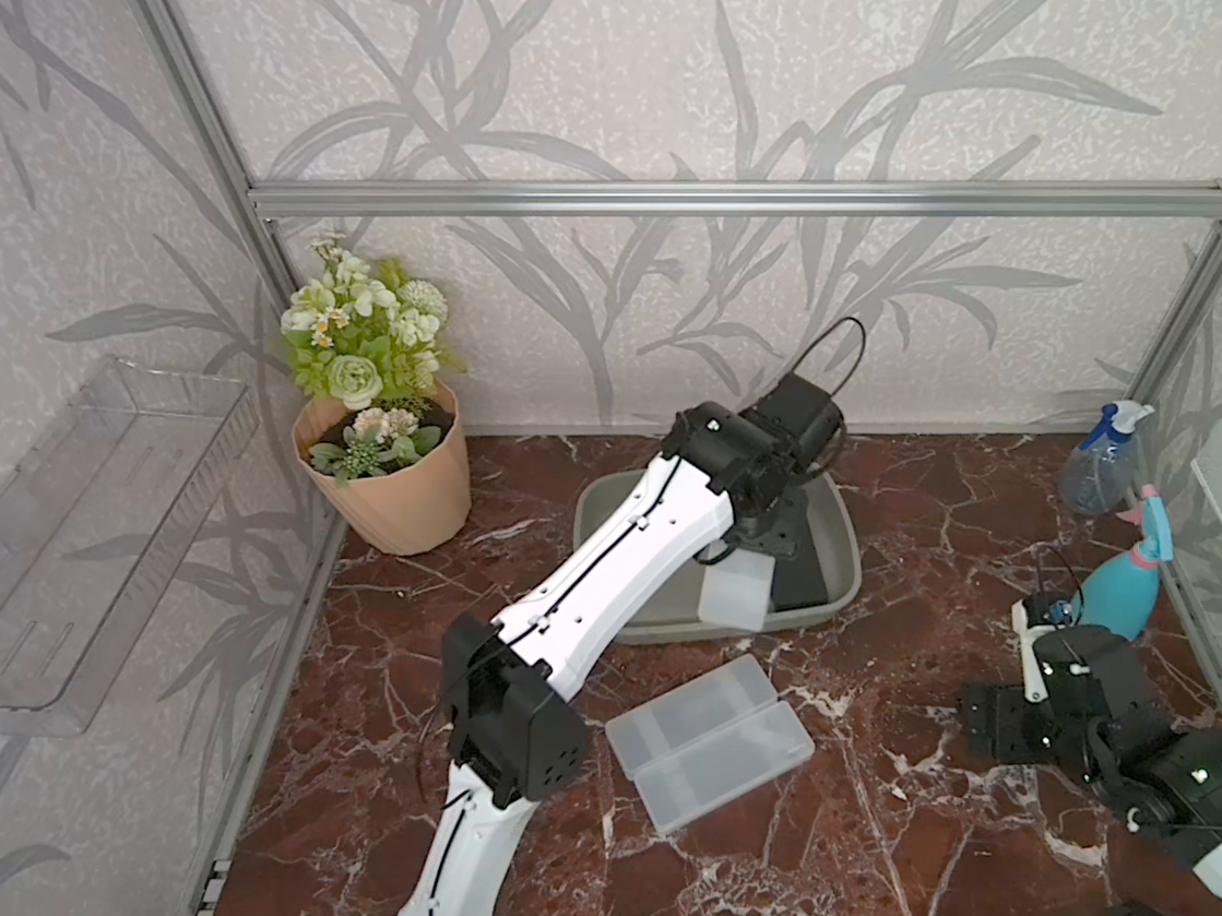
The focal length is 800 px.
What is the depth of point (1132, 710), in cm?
56.9
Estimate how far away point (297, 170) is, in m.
0.95
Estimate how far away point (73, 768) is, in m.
0.73
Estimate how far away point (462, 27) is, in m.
0.84
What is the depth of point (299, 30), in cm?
83.6
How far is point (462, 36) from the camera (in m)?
0.85
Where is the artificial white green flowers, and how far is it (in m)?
(364, 344), 0.924 m
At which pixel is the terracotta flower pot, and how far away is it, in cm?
(422, 500), 95.9 cm
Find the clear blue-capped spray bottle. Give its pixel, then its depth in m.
(1094, 479), 1.164 m
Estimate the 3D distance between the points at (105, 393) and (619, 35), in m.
0.62
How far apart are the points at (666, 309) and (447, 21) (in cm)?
42.3
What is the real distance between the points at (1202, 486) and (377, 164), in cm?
101.6
